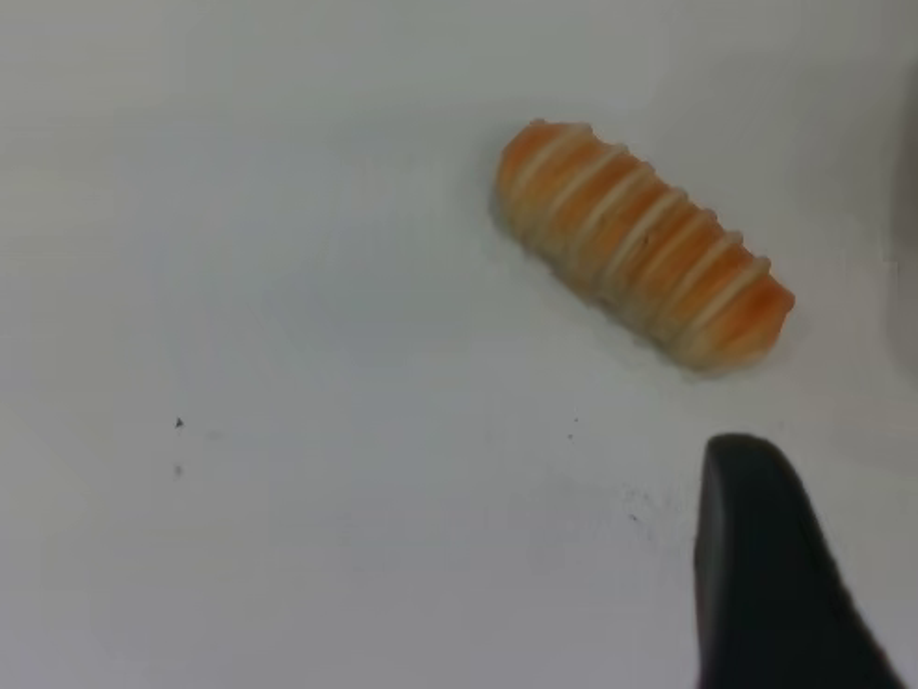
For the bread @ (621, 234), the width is 0.060 metres.
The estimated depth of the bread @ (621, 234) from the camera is 0.492 metres.
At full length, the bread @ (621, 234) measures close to 0.146 metres.
